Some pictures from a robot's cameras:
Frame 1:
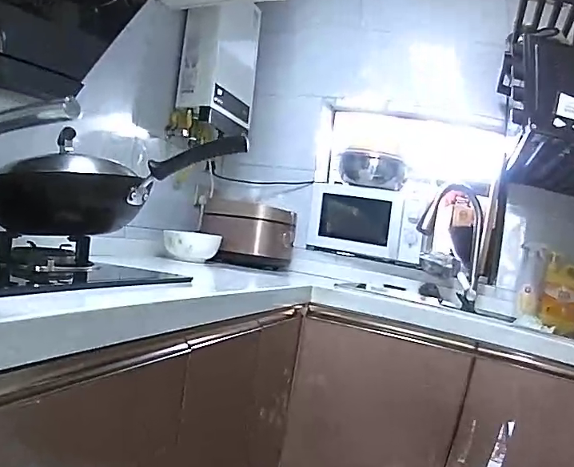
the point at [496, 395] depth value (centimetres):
109.5
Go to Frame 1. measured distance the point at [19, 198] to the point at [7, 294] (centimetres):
29.6
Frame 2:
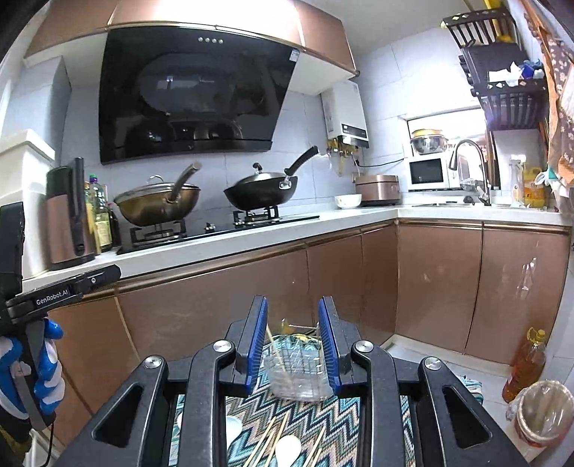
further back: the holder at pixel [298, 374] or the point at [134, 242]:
point at [134, 242]
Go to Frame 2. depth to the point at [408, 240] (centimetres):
104.0
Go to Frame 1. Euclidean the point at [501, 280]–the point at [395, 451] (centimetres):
78.4
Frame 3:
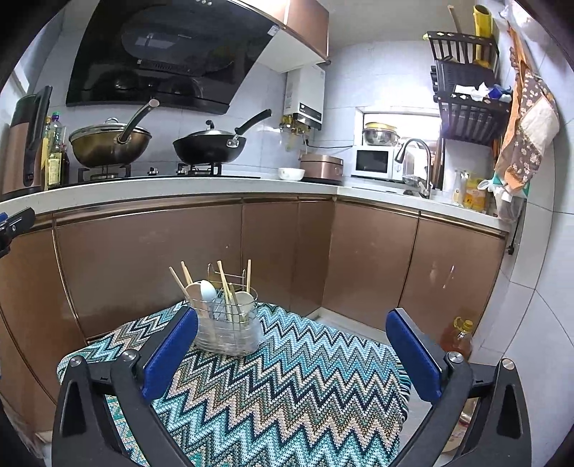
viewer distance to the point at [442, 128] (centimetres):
97.8
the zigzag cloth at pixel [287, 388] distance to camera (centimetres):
33.8
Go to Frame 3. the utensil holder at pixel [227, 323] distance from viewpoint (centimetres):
37.9
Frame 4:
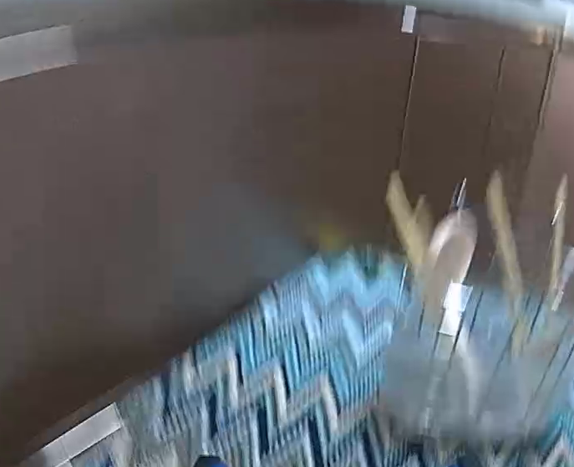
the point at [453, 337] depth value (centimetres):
31.4
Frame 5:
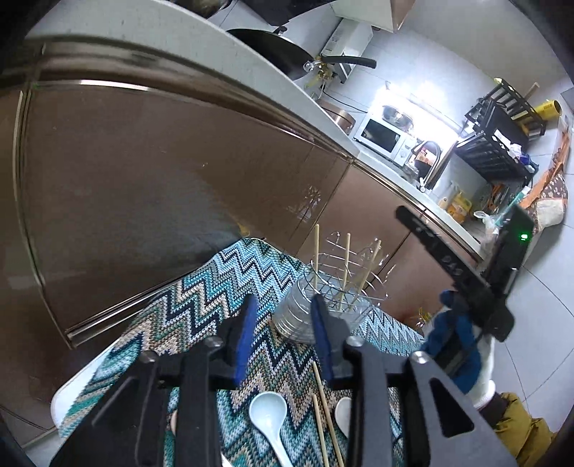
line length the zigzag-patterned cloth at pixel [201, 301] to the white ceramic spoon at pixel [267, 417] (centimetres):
19.3
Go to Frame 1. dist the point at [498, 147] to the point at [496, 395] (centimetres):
98.7
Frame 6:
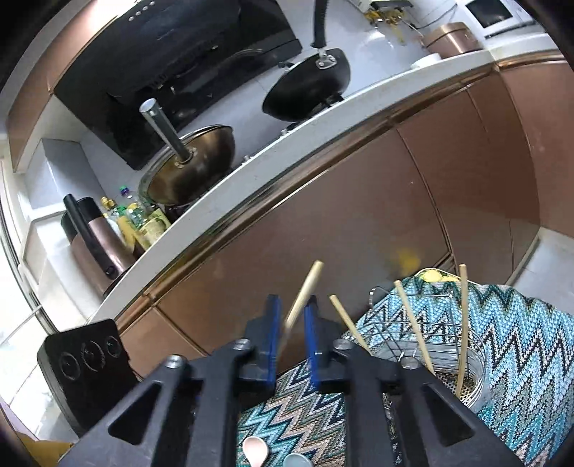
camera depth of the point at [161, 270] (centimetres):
34.2
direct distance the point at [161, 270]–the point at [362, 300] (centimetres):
37.9
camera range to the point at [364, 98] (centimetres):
29.7
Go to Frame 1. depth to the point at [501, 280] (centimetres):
163.4
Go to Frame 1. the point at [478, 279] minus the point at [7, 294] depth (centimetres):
116.8
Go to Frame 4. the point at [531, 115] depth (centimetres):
97.9
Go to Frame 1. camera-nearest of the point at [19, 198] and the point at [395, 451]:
point at [19, 198]
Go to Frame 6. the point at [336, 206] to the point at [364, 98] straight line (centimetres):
19.6
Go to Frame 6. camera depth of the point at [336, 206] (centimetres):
35.0
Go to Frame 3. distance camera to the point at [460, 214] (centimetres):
74.9
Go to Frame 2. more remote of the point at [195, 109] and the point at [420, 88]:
point at [420, 88]
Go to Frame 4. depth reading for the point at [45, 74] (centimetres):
28.4
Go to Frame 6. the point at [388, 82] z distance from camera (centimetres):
29.1
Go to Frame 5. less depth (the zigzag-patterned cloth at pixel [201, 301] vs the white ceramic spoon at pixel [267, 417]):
white ceramic spoon
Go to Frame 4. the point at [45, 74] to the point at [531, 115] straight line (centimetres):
96.6
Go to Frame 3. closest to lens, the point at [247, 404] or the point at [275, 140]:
point at [247, 404]
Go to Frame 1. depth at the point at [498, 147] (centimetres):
171.8
